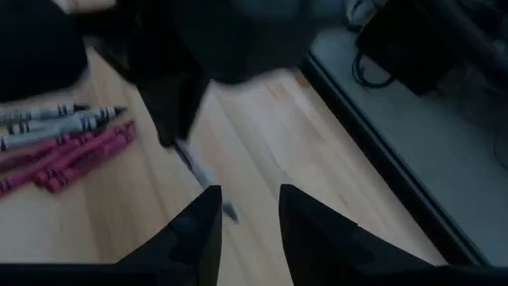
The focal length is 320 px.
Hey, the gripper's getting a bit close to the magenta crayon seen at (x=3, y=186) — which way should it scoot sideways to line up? left
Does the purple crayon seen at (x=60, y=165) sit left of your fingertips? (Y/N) Y
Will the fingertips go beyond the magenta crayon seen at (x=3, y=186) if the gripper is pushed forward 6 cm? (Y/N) N
